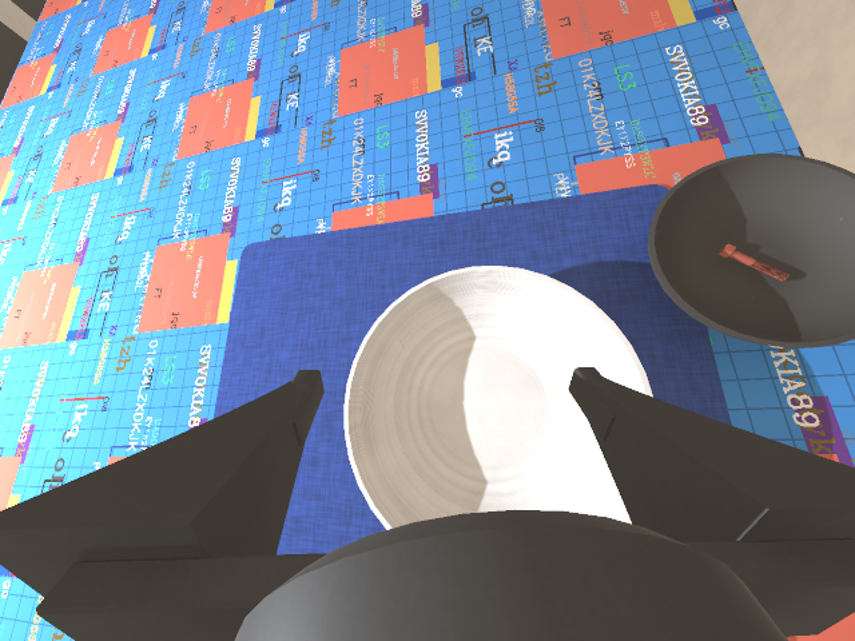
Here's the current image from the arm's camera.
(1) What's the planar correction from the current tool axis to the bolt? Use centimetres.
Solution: Needs 20.5 cm to the right and 0.3 cm up to point at the bolt.
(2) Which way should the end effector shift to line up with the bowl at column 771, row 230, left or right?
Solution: Should be right.
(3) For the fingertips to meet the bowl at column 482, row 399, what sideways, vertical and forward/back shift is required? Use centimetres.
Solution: The bowl at column 482, row 399 is 3.6 cm to the right, 9.1 cm down and 8.6 cm forward.
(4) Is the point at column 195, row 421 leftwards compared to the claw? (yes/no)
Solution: Yes.
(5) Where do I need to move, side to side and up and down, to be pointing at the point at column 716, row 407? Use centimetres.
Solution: Shift it 17.4 cm to the right and 7.4 cm down.
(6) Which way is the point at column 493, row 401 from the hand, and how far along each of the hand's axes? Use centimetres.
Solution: You'd move 4.3 cm to the right, 9.0 cm down and 8.4 cm forward.
